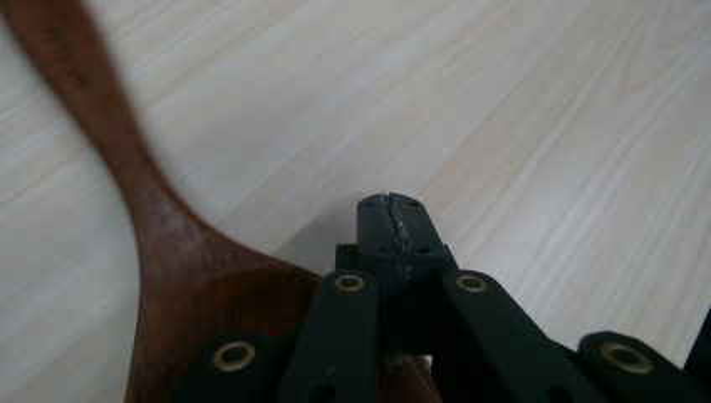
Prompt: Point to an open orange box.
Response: open orange box not visible

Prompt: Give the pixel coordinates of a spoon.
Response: column 151, row 219

